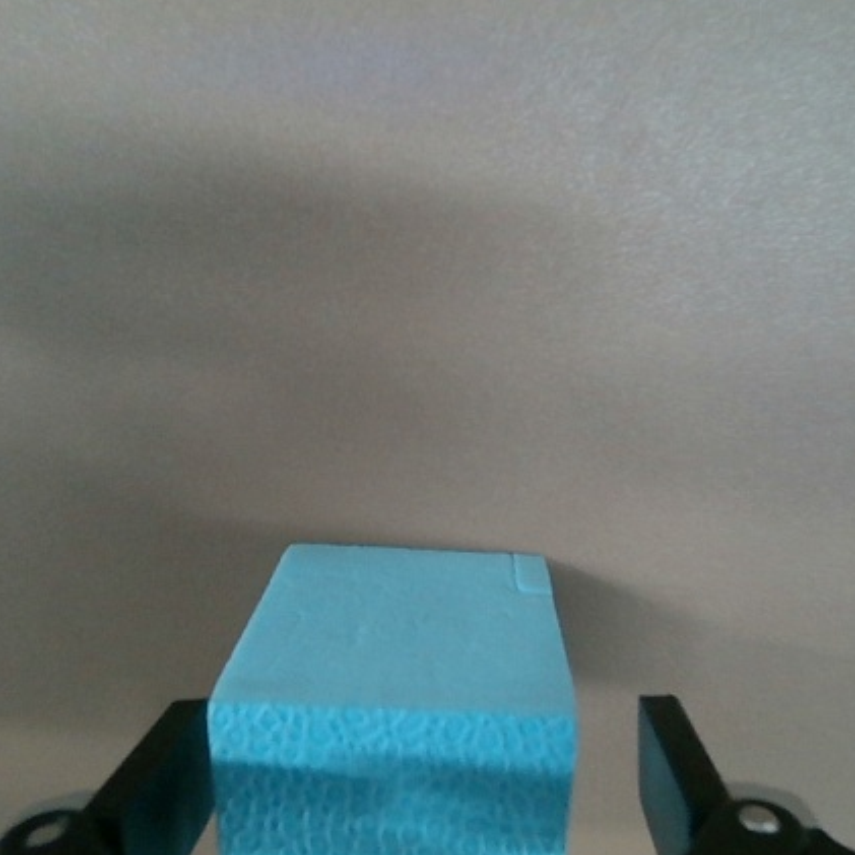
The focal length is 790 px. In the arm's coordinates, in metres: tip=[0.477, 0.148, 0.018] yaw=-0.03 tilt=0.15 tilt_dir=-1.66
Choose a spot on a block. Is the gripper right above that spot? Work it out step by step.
Block: at (395, 719)
Going straight down, the gripper lands at: (428, 713)
Error right in the image: about -0.002 m
Error up in the image: about 0.026 m
Image right, in the arm's axes = (cos(yaw), sin(yaw)) = (cos(-0.03), sin(-0.03)) = (1.000, -0.030)
Image up, in the arm's axes = (-sin(yaw), cos(yaw)) = (0.030, 1.000)
Move = error right * image right + error up * image up = -0.002 * (1.000, -0.030) + 0.026 * (0.030, 1.000) = (-0.001, 0.026) m
Target = tip + move = (0.477, 0.148) + (-0.001, 0.026) = (0.476, 0.174) m
Distance to move = sqrt((-0.001)^2 + 0.026^2) = 0.026 m
Lined up (within 0.02 m)? 0.026 >= 0.02, so no
